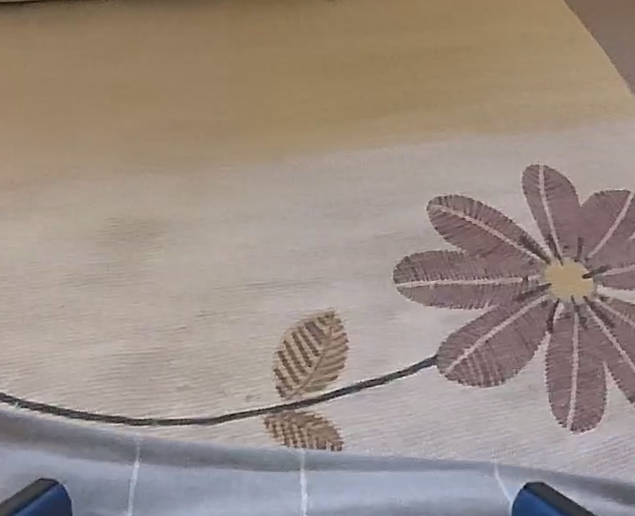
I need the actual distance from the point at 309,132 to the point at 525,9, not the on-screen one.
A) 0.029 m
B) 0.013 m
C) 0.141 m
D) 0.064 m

C

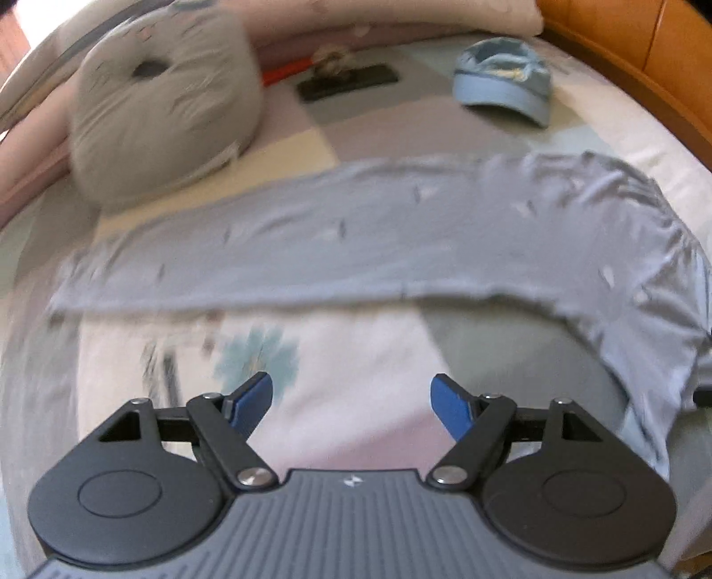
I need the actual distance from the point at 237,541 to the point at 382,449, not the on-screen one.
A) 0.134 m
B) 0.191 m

B

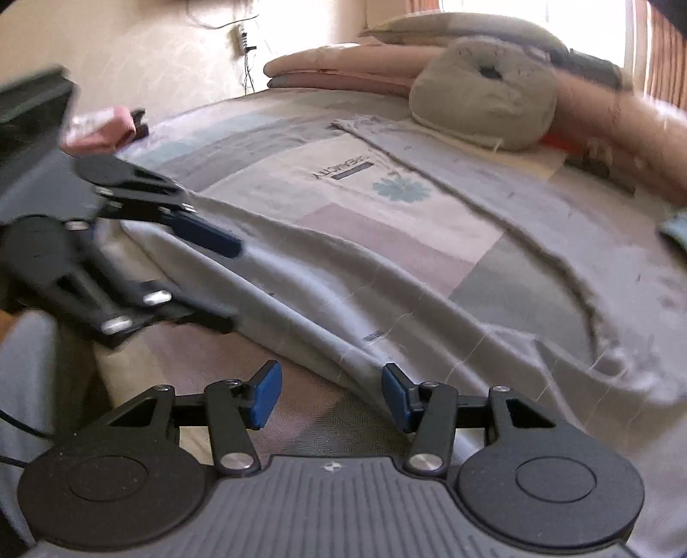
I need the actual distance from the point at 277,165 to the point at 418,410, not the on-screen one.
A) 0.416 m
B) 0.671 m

A

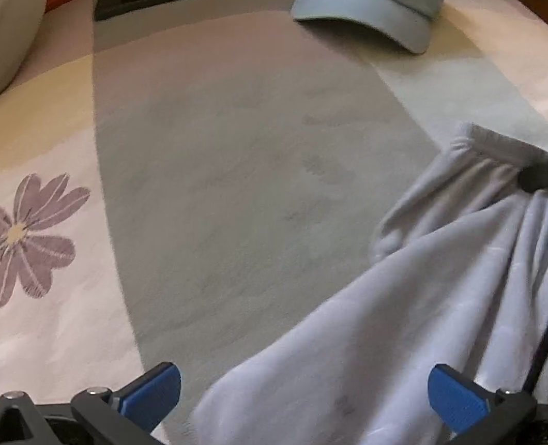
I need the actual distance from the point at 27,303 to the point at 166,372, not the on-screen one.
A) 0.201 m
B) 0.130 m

B

